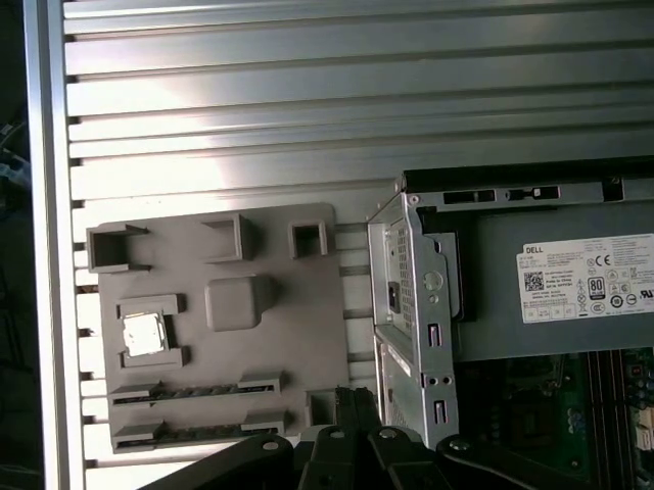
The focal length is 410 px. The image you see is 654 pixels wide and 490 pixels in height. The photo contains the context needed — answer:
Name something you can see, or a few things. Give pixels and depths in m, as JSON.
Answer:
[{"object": "grey fixture plate", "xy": [297, 348], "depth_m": 0.362}, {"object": "cpu", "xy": [144, 333], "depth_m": 0.348}, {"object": "ribbed metal table", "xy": [308, 102], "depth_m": 0.377}]

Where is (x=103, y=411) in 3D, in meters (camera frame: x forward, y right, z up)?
(0.365, -0.204, -0.147)

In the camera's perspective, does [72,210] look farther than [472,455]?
Yes

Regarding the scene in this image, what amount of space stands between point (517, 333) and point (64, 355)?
37.7 centimetres

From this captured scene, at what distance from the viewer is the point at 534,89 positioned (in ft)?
1.246

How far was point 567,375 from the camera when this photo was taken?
1.155ft

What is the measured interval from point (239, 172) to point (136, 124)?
0.353 feet

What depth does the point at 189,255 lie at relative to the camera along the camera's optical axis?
1.193 feet

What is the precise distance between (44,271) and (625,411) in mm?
534

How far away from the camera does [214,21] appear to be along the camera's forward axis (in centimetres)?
37.9

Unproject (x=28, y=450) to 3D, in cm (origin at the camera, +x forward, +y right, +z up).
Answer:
(116.9, -87.4, -58.6)

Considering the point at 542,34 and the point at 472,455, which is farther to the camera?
the point at 542,34

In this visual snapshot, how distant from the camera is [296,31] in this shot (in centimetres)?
37.9

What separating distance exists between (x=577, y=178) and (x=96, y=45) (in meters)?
0.417

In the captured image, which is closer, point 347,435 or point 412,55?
point 347,435

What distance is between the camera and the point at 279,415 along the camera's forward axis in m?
0.349

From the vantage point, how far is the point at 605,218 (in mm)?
216

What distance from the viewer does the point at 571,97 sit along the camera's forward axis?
0.380 m
